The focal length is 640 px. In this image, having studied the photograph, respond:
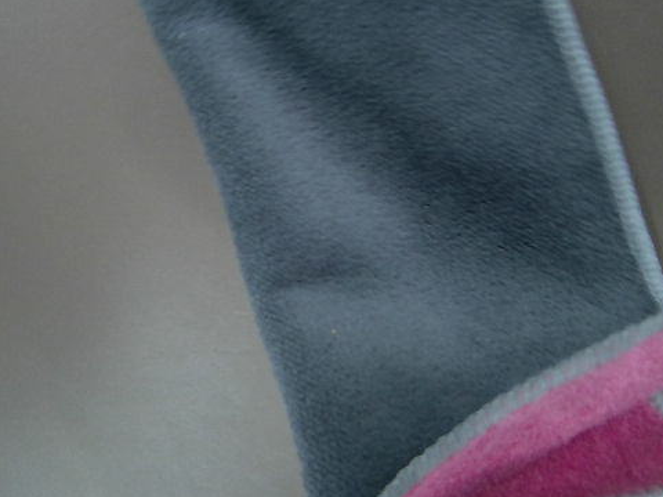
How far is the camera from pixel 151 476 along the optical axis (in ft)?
1.089

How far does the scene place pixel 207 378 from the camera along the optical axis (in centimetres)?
29.1

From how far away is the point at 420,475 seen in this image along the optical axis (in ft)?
0.535

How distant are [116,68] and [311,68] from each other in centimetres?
8.7

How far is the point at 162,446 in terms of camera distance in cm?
32.0

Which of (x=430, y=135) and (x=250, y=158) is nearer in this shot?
(x=430, y=135)

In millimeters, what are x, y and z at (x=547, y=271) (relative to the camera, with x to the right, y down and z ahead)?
(68, 7, 205)

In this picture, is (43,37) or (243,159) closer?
(243,159)

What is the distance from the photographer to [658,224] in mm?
193

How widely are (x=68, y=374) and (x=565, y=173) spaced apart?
0.260 m

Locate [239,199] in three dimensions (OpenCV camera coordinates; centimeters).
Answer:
(-3.4, -1.8, 23.6)

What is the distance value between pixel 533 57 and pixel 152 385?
8.82 inches

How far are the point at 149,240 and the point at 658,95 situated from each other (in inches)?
7.77

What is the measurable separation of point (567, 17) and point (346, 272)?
0.346 ft

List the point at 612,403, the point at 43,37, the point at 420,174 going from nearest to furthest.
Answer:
the point at 612,403, the point at 420,174, the point at 43,37

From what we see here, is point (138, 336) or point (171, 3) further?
point (138, 336)

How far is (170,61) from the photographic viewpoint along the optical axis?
230mm

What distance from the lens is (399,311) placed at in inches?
8.60

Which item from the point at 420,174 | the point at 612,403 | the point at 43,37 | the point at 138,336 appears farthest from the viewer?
the point at 138,336

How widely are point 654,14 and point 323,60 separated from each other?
0.096 metres

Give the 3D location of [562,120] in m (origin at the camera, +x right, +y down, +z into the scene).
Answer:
(0.069, -0.038, 0.192)

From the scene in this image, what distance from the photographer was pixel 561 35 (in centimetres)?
18.4

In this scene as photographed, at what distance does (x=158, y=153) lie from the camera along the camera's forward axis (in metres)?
0.254
